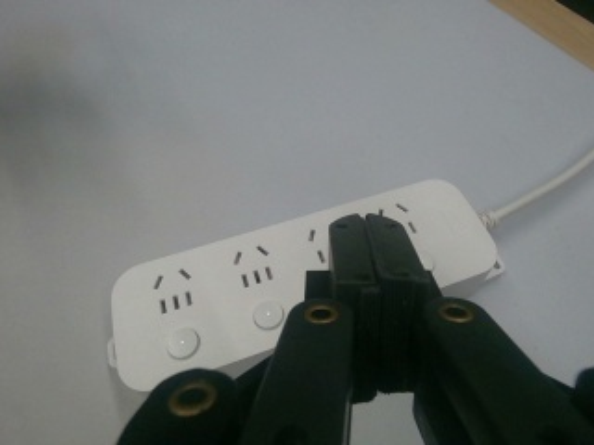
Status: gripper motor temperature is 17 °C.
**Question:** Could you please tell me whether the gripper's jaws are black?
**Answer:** Yes, they are black.

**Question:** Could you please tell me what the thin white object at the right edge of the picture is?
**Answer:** A power cord.

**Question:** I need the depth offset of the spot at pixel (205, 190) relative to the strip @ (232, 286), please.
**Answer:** Approximately 3.0in.

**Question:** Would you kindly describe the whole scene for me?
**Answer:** A white power strip with several sockets and round buttons lies on a pale, plain surface, with its cord running off to the right. A black gripper reaches in from the bottom and covers part of the strip. A bit of light-brown, wood-like edge shows in the top right corner.

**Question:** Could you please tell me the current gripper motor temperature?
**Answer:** 17 °C.

